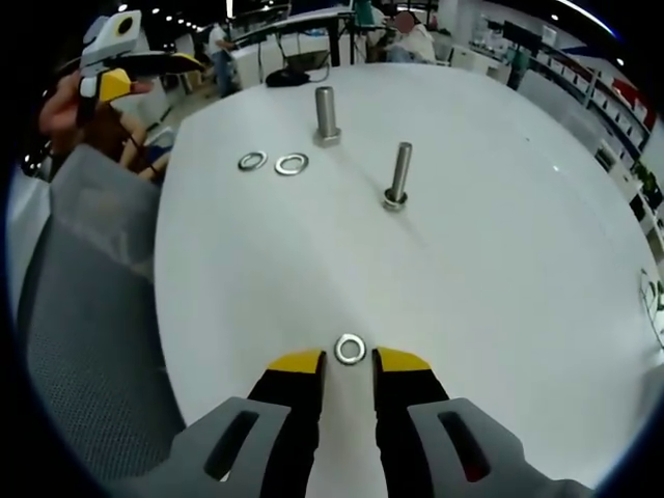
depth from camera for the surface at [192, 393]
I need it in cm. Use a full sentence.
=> The surface at [192, 393] is at a depth of 10.8 cm.
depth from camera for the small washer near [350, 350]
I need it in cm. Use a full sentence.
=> The small washer near [350, 350] is at a depth of 12.5 cm.
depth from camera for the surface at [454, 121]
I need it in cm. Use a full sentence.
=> The surface at [454, 121] is at a depth of 26.6 cm.
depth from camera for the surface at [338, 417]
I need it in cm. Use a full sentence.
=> The surface at [338, 417] is at a depth of 10.4 cm.
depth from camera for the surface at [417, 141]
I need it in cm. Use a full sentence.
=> The surface at [417, 141] is at a depth of 23.0 cm.
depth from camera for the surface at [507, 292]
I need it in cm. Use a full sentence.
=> The surface at [507, 292] is at a depth of 13.5 cm.
